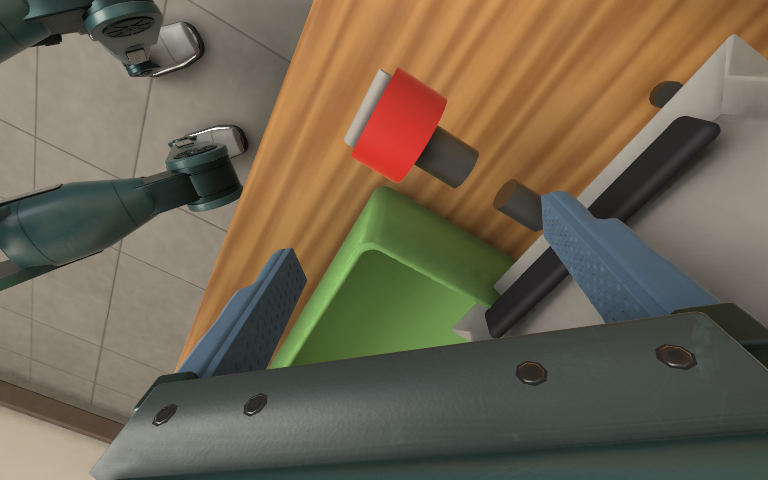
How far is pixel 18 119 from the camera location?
1.025m

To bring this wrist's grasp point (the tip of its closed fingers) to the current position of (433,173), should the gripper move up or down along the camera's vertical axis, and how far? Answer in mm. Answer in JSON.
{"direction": "up", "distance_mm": 33}

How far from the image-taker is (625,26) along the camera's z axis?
0.214 metres

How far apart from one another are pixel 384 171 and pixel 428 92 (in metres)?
0.039

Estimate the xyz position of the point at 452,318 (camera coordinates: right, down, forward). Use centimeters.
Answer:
(6.9, 7.9, 33.8)

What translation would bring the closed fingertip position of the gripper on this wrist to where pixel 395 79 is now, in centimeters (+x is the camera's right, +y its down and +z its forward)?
(-0.8, -6.8, -1.2)

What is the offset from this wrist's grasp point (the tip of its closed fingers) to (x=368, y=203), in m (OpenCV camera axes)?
(-0.025, -0.030, 0.117)

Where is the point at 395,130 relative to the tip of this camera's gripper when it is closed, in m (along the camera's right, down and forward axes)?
(-0.008, -0.047, -0.011)

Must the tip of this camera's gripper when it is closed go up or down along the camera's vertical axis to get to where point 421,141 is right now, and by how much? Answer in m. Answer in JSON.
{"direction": "up", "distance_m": 0.043}

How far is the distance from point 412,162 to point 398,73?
0.038 meters

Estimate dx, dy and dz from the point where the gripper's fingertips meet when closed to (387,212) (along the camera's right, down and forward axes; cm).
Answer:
(-1.1, -2.0, 8.0)

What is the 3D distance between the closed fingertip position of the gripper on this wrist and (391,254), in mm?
43

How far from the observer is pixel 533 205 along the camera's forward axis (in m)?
0.168

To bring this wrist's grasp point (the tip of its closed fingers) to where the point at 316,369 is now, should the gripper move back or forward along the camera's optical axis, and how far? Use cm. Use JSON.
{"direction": "back", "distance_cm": 8.4}

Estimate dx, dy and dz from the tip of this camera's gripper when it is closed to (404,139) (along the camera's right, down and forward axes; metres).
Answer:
(-0.004, -0.043, -0.010)

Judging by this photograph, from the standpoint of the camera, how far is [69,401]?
1.708m

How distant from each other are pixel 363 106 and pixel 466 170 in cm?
5.7

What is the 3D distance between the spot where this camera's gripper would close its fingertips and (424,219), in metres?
0.109

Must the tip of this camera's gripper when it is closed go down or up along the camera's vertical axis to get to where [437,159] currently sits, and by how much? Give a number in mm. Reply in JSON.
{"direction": "up", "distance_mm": 38}

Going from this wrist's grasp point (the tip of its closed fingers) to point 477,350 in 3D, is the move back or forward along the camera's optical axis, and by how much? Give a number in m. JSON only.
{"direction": "back", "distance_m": 0.091}
